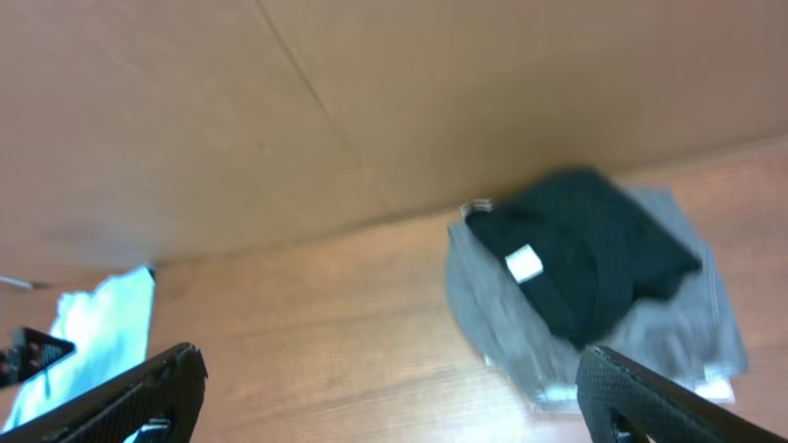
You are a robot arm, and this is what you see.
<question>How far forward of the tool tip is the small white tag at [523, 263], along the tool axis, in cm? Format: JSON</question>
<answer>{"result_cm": 33.7}</answer>
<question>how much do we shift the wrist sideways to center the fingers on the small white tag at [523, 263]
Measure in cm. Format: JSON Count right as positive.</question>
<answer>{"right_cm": 15.5}</answer>
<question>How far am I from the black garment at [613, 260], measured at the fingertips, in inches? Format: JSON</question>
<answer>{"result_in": 16.1}</answer>
